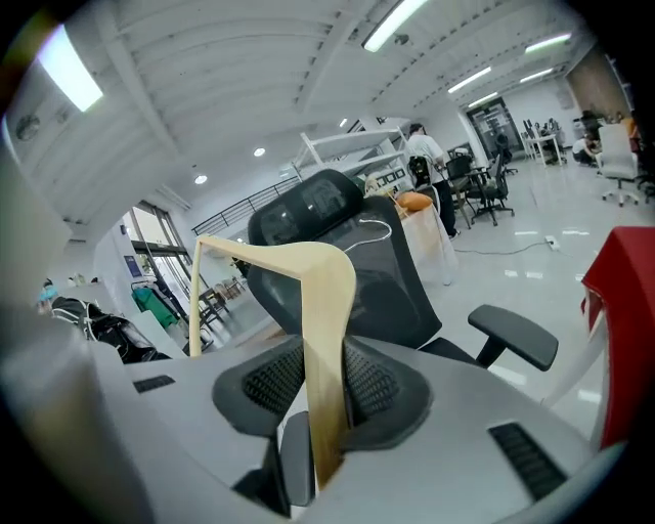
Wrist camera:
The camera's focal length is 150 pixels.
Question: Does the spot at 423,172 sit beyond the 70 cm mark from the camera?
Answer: Yes.

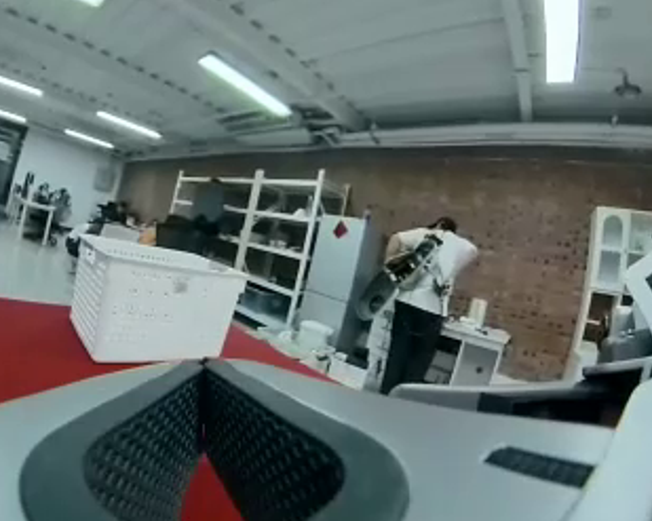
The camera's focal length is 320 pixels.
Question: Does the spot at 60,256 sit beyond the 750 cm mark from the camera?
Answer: No.

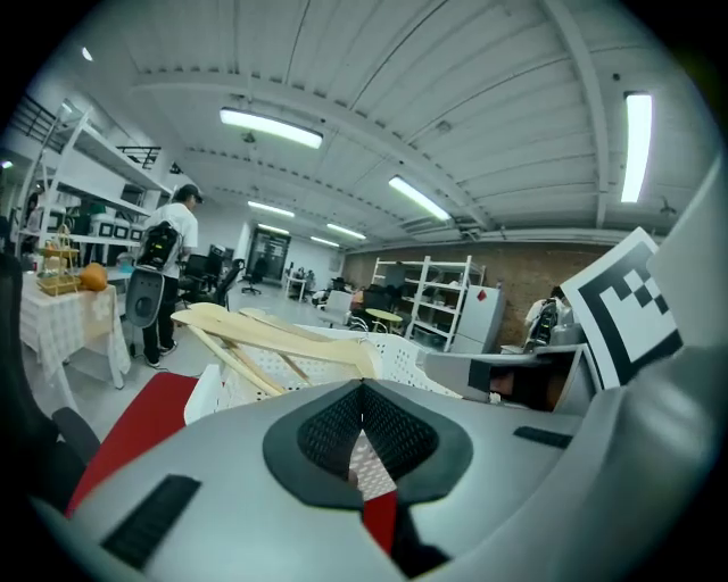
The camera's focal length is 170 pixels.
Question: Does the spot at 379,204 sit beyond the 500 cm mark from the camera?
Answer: No.

